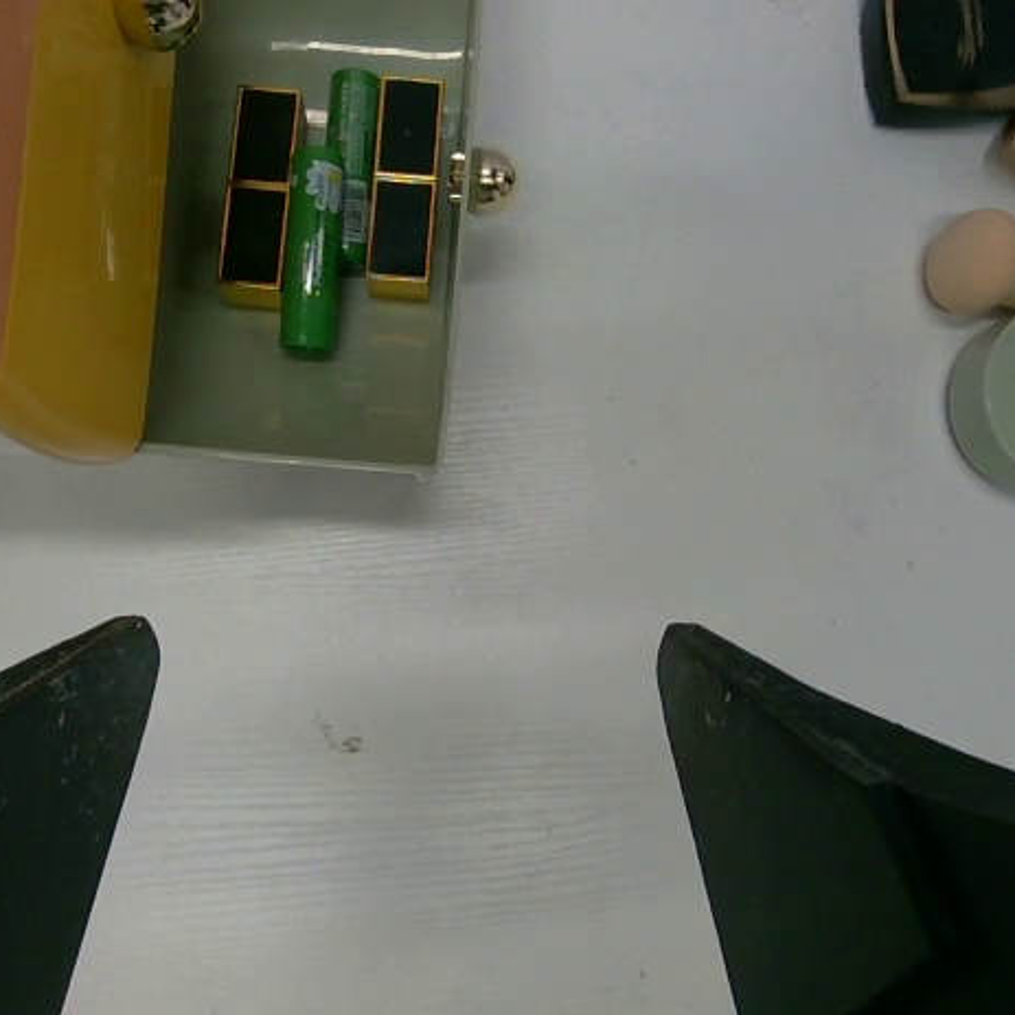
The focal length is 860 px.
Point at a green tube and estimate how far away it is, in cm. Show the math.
Position in the image: (327, 209)
Edge pixels: (306, 355), (323, 145)
Size in the image = sqrt((323 - 306)**2 + (355 - 145)**2) = 211 px
Physical size ~ 7.0 cm
Distance from the camera = focal length * physical size / size in the image = 860 * 7.0 / 211 = 28.5 cm
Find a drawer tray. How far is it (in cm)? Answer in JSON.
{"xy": [406, 373], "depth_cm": 31.7}
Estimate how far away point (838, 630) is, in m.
0.34
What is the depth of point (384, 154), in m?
0.30
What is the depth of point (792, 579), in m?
0.34
